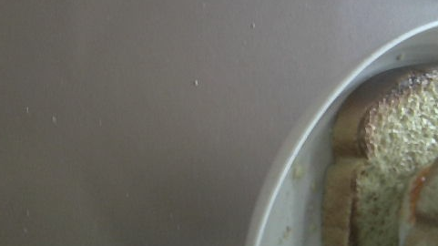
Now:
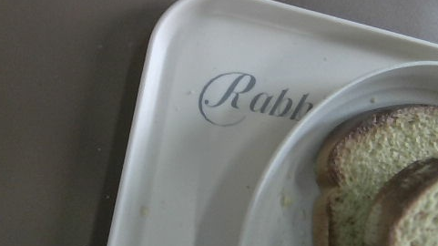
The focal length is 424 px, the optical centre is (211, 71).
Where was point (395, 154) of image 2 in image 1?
moved
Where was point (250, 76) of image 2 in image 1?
out of view
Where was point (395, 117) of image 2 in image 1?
moved
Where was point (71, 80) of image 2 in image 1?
out of view
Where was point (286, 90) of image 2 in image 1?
out of view
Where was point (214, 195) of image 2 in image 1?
out of view
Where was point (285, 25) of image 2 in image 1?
out of view
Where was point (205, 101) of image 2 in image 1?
out of view
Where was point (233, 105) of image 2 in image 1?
out of view
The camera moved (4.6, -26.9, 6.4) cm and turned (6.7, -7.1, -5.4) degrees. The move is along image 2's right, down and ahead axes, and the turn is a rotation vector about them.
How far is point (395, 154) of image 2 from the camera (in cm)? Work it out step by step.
Same point in image 1: it moved, so can't triangulate
Depth: about 17.1 cm
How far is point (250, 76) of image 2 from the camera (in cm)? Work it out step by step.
Same point in image 1: out of view, so can't triangulate
Depth: about 21.3 cm
